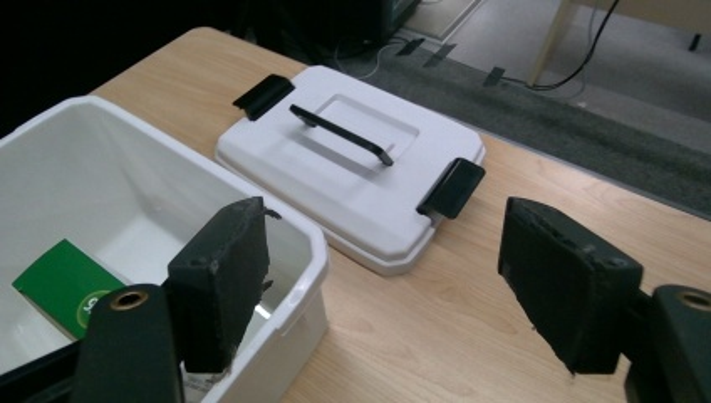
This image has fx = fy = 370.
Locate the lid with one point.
(352, 168)

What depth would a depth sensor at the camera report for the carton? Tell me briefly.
It's about 6.6 in away.

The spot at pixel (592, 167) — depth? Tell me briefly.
Looks like 43.4 in.

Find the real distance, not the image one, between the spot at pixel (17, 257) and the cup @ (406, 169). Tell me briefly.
I don't see the cup anywhere in the frame.

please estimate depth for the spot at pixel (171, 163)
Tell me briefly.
I'd say 9.6 in.

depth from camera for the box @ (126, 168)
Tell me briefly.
I'd say 12.2 in.

